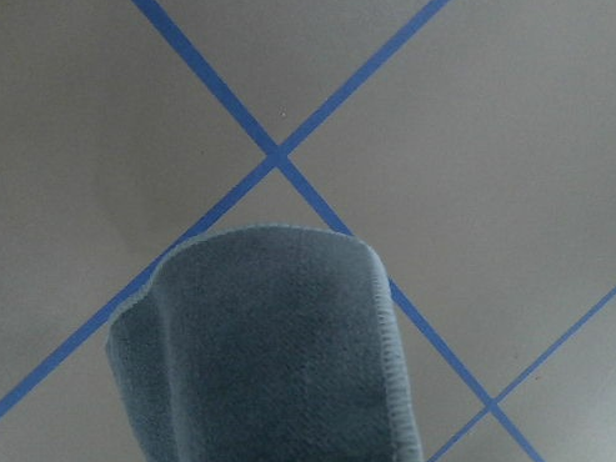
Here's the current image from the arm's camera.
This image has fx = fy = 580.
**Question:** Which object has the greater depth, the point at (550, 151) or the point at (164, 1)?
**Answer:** point at (550, 151)

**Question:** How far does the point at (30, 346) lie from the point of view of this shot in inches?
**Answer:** 14.9

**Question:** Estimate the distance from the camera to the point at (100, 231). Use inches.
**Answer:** 14.4

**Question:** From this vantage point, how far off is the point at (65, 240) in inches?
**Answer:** 14.1

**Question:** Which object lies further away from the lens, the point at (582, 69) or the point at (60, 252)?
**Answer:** point at (582, 69)

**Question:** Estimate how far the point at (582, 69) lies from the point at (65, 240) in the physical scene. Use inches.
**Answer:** 16.4

